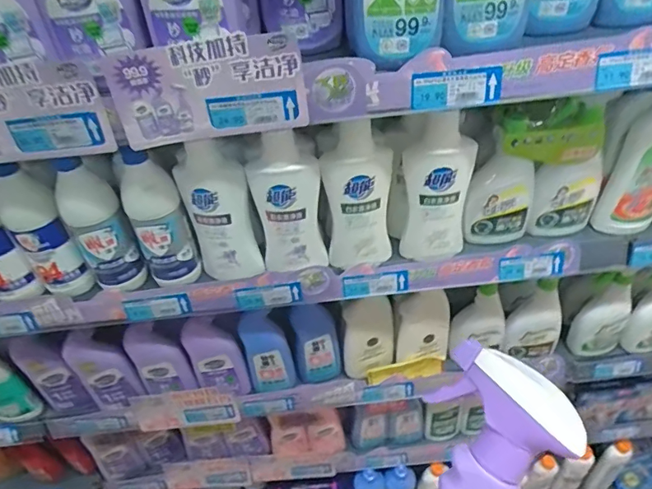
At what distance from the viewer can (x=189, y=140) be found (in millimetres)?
554

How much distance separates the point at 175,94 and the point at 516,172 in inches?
18.30

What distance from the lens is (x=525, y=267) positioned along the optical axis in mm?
730

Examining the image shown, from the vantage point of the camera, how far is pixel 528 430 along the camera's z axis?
0.27 meters

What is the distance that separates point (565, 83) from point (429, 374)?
1.933ft

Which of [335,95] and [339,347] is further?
[339,347]

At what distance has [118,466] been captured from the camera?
114.0cm

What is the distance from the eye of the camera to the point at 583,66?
0.52m

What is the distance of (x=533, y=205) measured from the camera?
705 millimetres

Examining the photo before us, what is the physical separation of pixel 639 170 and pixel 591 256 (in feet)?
0.47

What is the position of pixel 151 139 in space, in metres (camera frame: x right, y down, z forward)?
(-0.196, -0.118, 0.531)

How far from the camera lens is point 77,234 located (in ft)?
2.15

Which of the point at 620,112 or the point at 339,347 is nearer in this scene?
the point at 620,112

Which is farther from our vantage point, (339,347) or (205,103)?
(339,347)

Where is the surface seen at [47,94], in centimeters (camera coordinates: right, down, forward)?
(-30.4, -16.4, 51.3)

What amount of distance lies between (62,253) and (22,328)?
0.16 meters

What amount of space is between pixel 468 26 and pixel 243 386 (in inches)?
28.77

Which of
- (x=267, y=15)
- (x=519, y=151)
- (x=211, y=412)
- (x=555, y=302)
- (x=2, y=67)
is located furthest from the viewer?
(x=211, y=412)

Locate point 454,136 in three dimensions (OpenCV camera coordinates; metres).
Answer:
(0.160, -0.135, 0.587)

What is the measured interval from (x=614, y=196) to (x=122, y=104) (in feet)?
2.23

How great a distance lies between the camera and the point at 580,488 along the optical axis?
131.0cm

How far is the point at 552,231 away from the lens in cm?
73.9

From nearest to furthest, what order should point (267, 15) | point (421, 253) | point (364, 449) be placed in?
point (267, 15) → point (421, 253) → point (364, 449)
